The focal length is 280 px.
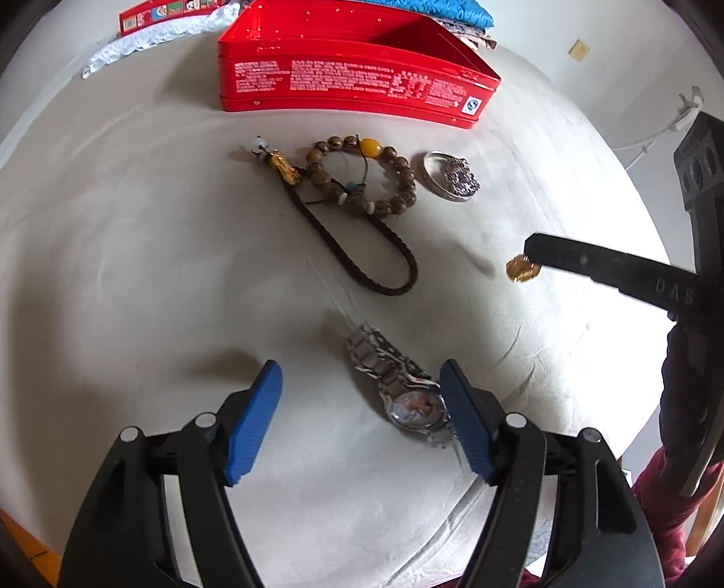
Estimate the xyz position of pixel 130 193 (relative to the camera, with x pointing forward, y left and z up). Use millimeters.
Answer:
(139, 161, 71)

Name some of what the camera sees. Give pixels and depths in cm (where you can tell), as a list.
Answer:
- open red tin box [351, 80]: 17.8 cm
- sparkly ornament [452, 176]: 19.5 cm
- wooden bead bracelet [362, 175]
- silver watch [408, 399]: 12.2 cm
- red flat lid [171, 10]
- gold pendant [284, 168]: 15.9 cm

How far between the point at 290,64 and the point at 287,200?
114mm

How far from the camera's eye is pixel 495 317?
16.4 centimetres

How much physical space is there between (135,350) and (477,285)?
0.665 feet

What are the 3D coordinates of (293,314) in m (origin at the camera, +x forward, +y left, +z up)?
(0.138, 0.034, -0.010)

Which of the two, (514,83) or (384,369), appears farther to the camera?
(514,83)

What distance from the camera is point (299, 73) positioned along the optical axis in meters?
0.164

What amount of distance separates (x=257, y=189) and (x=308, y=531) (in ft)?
0.637

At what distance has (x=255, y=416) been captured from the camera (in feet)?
0.280

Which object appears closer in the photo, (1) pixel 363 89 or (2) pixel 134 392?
(2) pixel 134 392

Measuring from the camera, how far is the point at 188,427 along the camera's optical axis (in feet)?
0.219

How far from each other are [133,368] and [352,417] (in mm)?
118

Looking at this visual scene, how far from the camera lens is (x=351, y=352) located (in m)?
0.135

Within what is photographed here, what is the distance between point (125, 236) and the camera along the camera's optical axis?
0.129m

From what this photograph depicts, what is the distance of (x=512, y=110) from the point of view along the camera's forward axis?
298 millimetres

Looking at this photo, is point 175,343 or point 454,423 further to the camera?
point 175,343

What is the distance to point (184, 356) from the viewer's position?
0.118 meters
